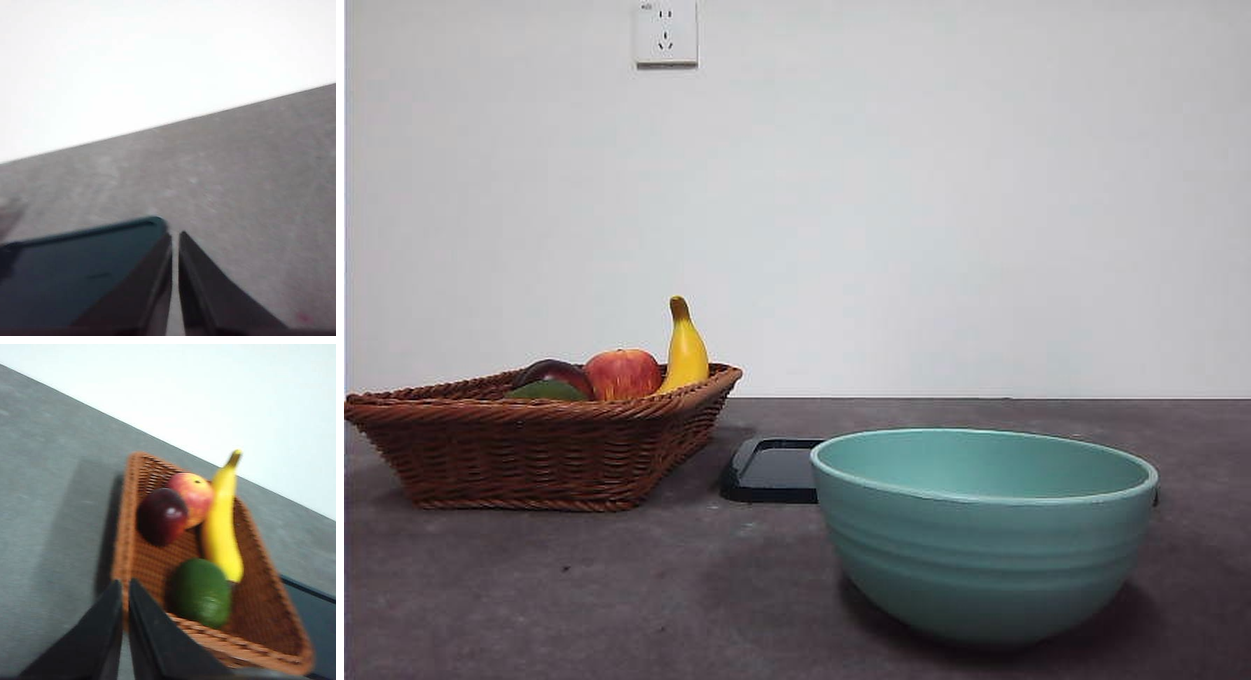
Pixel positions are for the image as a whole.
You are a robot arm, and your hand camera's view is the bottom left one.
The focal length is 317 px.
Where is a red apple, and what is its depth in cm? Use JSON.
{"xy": [192, 494], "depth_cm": 40.1}
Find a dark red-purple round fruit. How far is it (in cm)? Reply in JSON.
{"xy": [162, 516], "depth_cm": 35.9}
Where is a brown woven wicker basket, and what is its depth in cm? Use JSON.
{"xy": [260, 624], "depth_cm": 32.8}
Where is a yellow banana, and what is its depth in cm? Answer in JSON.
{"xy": [222, 529], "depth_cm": 40.2}
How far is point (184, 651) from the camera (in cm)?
7.4
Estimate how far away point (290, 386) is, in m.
0.645
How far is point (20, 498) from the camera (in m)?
0.364
